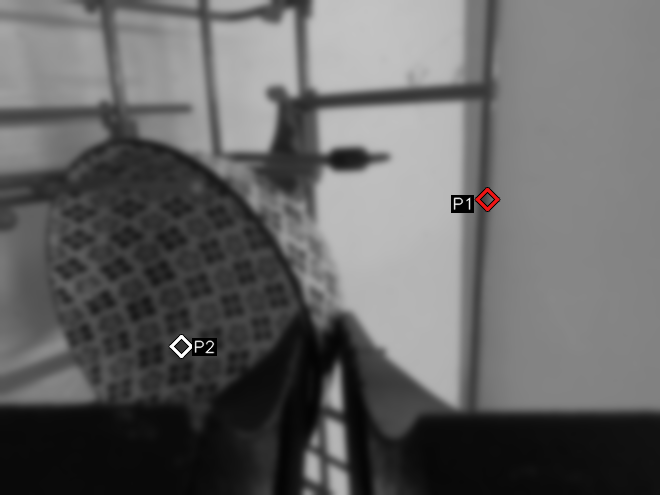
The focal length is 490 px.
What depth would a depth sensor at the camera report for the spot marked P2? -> 0.188m
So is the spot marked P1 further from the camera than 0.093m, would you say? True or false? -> true
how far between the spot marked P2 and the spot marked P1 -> 0.126m
